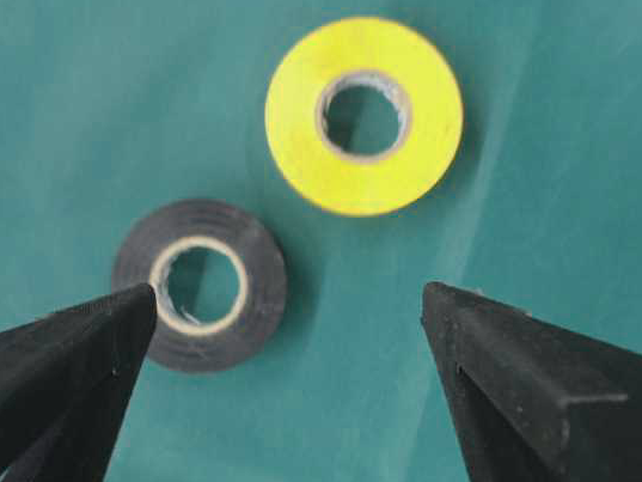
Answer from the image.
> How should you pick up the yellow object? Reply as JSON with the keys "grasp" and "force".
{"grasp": "close the fingers on opposite sides of the outer rim", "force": "gentle"}
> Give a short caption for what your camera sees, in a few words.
Two tape rolls on a teal surface
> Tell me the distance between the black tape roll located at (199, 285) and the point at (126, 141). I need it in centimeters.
6.1 cm
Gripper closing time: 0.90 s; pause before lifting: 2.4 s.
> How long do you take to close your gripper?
I take 0.90 s to close my gripper.
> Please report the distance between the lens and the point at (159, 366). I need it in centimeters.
29.8 cm
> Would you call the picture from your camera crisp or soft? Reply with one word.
Soft
